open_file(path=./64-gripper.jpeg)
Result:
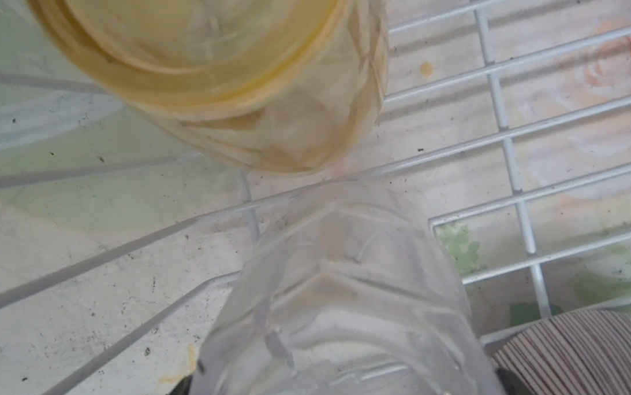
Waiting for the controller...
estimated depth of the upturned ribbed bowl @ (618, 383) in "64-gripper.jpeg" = 4.9 inches
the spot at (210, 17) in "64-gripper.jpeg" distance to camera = 2.7 inches
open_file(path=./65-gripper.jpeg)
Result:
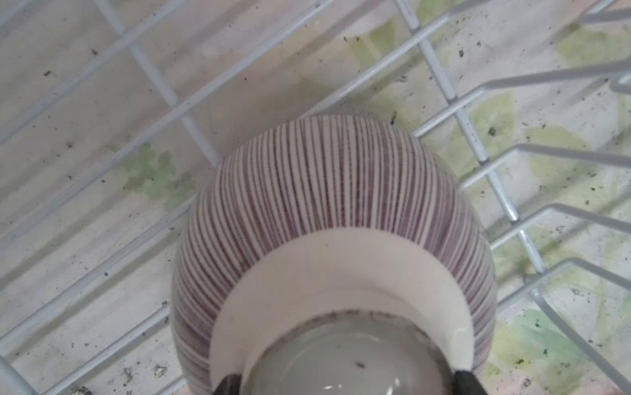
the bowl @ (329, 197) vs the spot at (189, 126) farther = the spot at (189, 126)
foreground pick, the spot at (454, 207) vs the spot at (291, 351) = the spot at (291, 351)
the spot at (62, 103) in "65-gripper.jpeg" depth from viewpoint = 6.2 inches
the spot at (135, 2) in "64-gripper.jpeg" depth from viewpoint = 2.8 inches
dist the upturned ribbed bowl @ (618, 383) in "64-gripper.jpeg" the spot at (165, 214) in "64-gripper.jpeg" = 7.5 inches
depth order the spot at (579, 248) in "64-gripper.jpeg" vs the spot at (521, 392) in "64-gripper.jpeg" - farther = the spot at (579, 248) in "64-gripper.jpeg"
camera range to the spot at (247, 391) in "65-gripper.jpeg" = 3.6 inches
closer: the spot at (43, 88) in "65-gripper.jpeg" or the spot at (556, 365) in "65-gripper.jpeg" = the spot at (43, 88) in "65-gripper.jpeg"
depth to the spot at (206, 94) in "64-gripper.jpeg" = 2.8 inches
